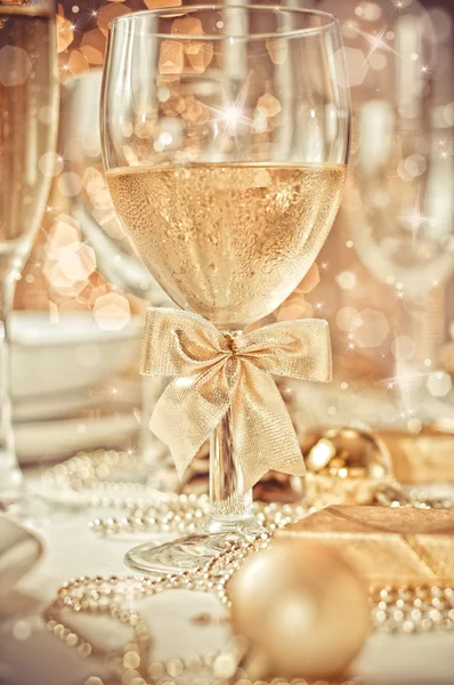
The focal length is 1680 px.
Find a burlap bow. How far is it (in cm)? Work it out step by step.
Pixel: (232, 385)
Edges: (140, 364), (327, 380)
Span in the image = √((327 − 140)² + (380 − 364)²) = 188 px
True span ≈ 6.4 cm
Depth = focal length × true span / span in the image = 1680 × 6.4 / 188 = 57.2 cm
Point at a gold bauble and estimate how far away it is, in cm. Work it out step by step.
Pixel: (299, 612)
Edges: (266, 550), (333, 676)
Span in the image = √((333 − 266)² + (676 − 550)²) = 143 px
True span ≈ 3.9 cm
Depth = focal length × true span / span in the image = 1680 × 3.9 / 143 = 45.8 cm
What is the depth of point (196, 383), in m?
0.573
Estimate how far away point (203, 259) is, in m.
0.556
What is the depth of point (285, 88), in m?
0.553
